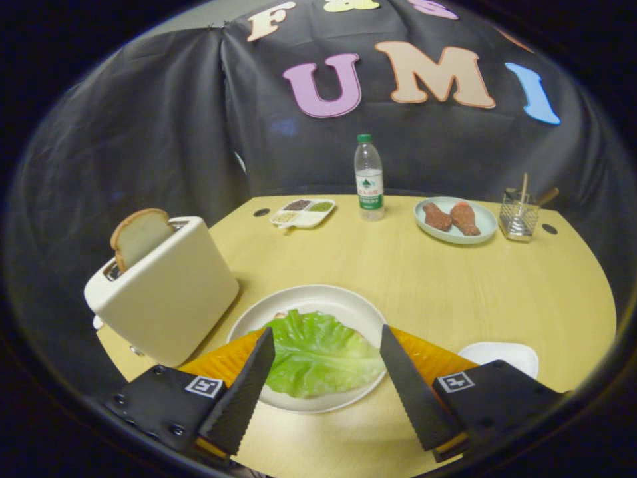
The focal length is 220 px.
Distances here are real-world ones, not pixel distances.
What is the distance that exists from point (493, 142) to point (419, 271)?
2.086 feet

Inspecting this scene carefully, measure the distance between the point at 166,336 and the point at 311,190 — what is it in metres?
0.850

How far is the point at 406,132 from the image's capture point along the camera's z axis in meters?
0.642

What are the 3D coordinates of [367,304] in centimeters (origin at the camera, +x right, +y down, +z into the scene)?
(6.3, 9.9, 27.1)

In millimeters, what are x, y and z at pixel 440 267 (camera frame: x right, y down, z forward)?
(222, 58, 353)

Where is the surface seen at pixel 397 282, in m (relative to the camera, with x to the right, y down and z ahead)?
(0.132, 0.084, 0.345)

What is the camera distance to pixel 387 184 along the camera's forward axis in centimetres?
79.4

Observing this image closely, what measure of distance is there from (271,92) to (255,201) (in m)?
0.562

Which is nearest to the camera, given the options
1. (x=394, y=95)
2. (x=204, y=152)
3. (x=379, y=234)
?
(x=379, y=234)

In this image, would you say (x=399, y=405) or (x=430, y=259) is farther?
(x=430, y=259)

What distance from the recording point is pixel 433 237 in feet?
1.431

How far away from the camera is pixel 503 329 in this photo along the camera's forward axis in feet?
0.665

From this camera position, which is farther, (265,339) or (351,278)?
(351,278)

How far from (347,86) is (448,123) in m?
0.392

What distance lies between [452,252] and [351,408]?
0.365 metres

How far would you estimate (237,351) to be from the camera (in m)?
0.101

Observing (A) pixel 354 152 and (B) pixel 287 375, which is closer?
(B) pixel 287 375

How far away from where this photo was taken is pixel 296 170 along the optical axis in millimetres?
914

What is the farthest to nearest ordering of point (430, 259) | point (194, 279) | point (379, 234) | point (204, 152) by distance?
1. point (204, 152)
2. point (379, 234)
3. point (430, 259)
4. point (194, 279)

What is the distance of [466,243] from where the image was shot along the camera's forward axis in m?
0.381

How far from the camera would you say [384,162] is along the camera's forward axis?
751mm

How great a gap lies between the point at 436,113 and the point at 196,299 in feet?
2.855

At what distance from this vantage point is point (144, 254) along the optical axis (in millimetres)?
212
